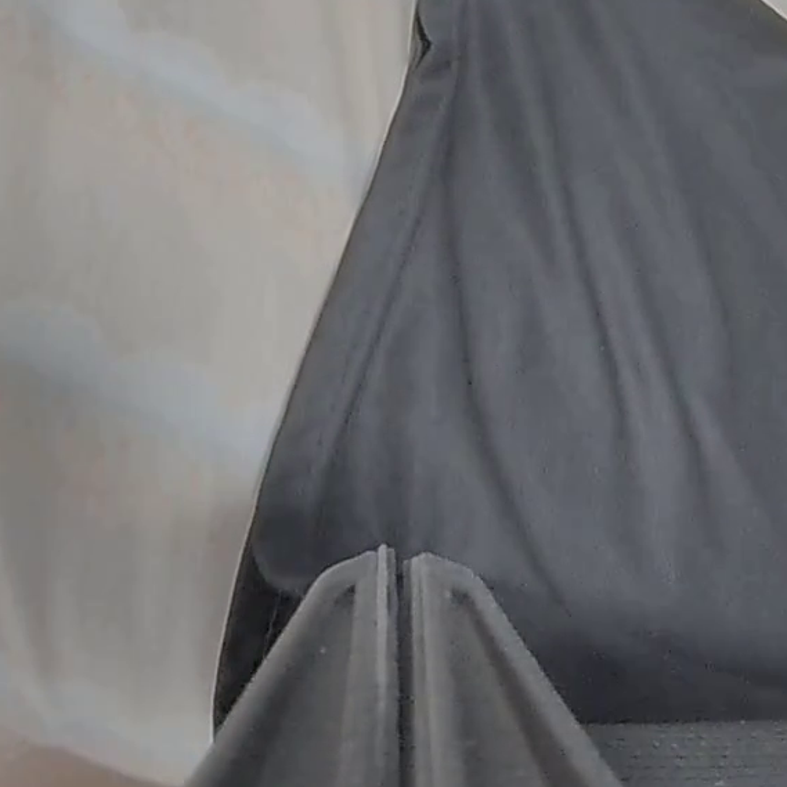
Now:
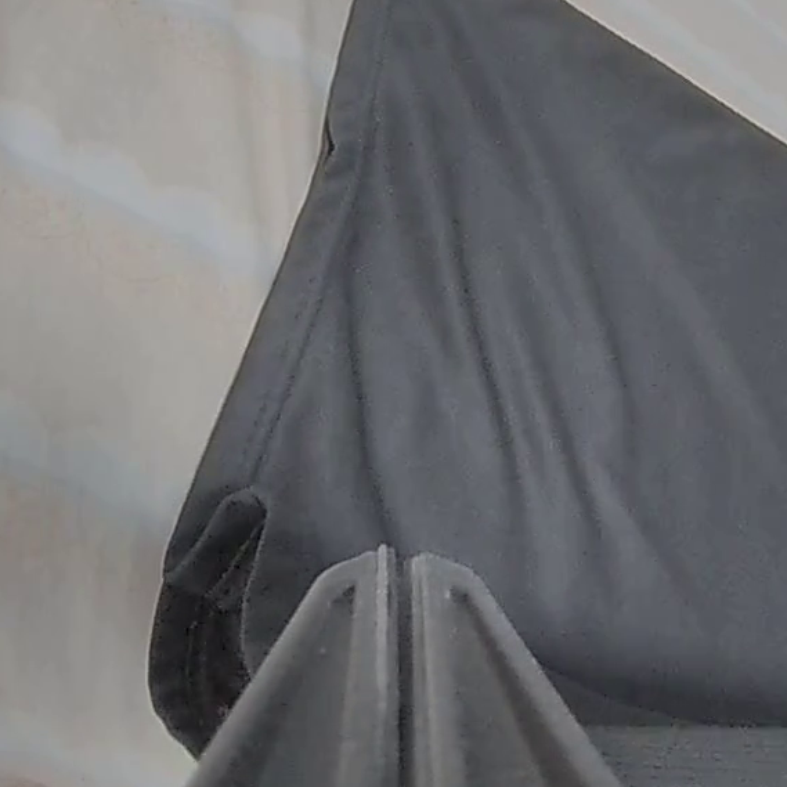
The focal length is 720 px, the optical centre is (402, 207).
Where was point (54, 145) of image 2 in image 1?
[122, 30]
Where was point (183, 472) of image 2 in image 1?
[273, 398]
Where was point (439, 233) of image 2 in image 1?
[538, 145]
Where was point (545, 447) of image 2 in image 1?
[652, 379]
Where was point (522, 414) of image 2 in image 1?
[628, 343]
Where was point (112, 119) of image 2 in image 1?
[186, 5]
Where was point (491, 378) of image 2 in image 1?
[596, 303]
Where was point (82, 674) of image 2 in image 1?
[152, 633]
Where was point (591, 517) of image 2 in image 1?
[698, 457]
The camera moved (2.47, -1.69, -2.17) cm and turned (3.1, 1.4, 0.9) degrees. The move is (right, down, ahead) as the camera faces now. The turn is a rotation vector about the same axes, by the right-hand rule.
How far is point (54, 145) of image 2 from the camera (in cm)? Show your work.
In image 1: (122, 30)
Lens distortion: too large to triangulate
Estimated depth ≈ 20.1 cm
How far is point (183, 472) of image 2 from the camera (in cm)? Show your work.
In image 1: (273, 398)
Lens distortion: too large to triangulate
Estimated depth ≈ 18.4 cm
